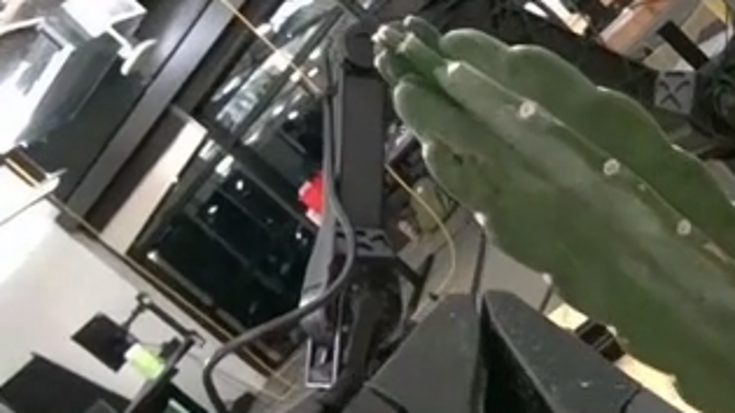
Query: i need the depth for the surface at column 540, row 383
Report lengths in millimetres. Number only.
Result: 75
Query: i need the depth for the surface at column 696, row 225
Report lengths in millimetres. Number only.
Result: 242
Query: i need the depth for the surface at column 199, row 187
Report lengths in millimetres. Number only.
Result: 4870
Query: i need the depth for the surface at column 565, row 218
Report lengths in millimetres. Number only.
Result: 251
